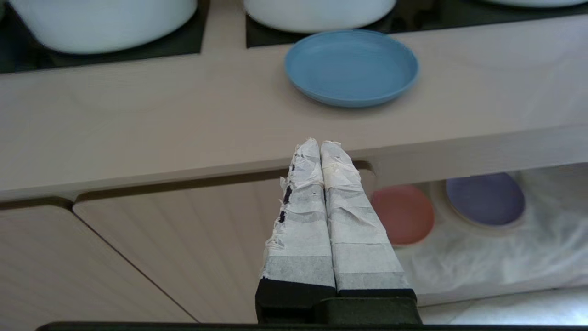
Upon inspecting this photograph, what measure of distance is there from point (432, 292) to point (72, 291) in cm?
80.1

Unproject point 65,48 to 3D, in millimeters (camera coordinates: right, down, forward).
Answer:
(-419, -221, 540)

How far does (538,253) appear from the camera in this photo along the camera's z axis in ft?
2.393

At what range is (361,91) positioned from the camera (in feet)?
1.395

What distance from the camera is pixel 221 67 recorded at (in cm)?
49.6

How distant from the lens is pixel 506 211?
2.482ft

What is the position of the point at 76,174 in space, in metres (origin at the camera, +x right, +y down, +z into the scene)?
(-0.270, 0.005, 0.364)

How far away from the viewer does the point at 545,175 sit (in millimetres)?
821

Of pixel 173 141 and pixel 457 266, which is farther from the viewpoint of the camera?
pixel 457 266

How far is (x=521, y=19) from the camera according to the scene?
0.560m

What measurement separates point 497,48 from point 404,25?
163mm

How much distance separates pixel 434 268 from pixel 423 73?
0.493m

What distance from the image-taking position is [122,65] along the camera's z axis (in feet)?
1.712

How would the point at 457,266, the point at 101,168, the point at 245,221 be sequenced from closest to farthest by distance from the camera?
the point at 101,168, the point at 245,221, the point at 457,266

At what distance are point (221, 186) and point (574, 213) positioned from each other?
89.1cm

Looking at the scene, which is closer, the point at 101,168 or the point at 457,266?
the point at 101,168

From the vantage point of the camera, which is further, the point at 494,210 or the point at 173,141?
the point at 494,210

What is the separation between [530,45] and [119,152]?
26.25 inches

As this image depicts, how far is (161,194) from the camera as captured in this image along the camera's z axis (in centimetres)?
38.1

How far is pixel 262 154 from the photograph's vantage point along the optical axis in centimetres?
36.6

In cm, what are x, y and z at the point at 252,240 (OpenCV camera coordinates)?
(-6.9, 11.6, 48.9)

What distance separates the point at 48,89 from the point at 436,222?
0.852 meters

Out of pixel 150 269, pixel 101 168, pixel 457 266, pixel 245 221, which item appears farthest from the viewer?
pixel 457 266
